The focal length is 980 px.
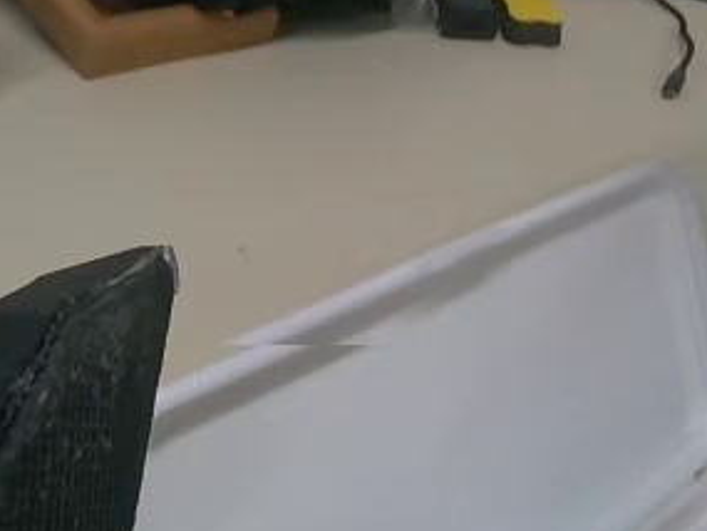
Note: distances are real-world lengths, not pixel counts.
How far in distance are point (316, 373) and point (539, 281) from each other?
0.076 metres

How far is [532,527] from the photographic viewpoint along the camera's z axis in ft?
0.891

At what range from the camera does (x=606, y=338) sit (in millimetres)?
287

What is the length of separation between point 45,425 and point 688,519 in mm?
265

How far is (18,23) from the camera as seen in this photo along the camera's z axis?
1.884 feet

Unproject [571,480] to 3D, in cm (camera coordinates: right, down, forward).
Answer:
(6.3, 6.1, 28.0)

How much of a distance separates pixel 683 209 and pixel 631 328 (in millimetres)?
44

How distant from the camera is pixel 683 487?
30.2 cm

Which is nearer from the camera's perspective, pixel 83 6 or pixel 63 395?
pixel 63 395

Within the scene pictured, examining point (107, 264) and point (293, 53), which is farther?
point (293, 53)

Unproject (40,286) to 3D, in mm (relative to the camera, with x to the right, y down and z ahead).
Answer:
(-27, 2, 87)

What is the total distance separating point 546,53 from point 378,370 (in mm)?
420

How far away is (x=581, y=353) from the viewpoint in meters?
0.281

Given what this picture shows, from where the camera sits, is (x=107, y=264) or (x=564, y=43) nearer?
(x=107, y=264)

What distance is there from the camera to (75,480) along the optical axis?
0.252 ft

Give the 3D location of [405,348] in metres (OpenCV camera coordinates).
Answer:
(0.013, 0.020, 0.244)

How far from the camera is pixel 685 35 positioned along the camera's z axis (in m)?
0.649

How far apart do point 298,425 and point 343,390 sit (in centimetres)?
1.4

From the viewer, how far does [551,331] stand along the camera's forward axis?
0.274m

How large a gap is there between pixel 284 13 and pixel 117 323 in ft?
1.836

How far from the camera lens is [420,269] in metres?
0.246
